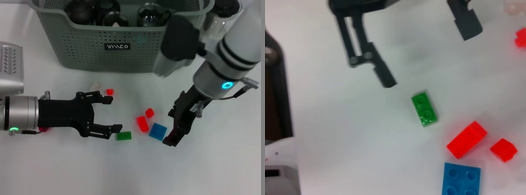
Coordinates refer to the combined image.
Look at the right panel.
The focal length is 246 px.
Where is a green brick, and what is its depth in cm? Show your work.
Position in the image: (425, 109)
Edges: (418, 93), (431, 124)
Size in pixels = √((431 − 418)² + (124 − 93)²) = 34 px
Real size ≈ 3.3 cm
Depth = focal length × real size / size in pixels = 246 × 3.3 / 34 = 23.9 cm
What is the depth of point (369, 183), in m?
0.243
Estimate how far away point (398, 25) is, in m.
0.284
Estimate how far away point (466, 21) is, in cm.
18.6
